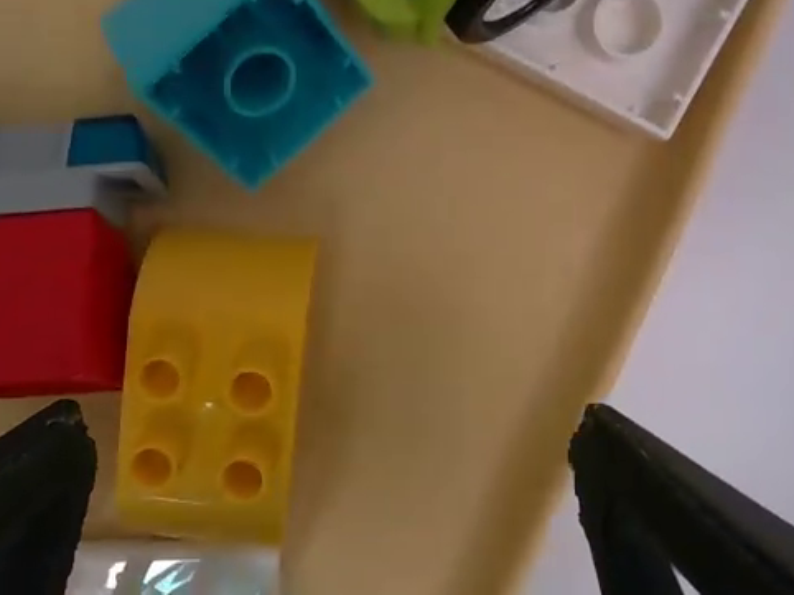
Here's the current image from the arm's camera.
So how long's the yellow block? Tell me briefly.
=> Best guess, 0.057 meters.
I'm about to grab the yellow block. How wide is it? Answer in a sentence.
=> My estimate is 0.031 meters.
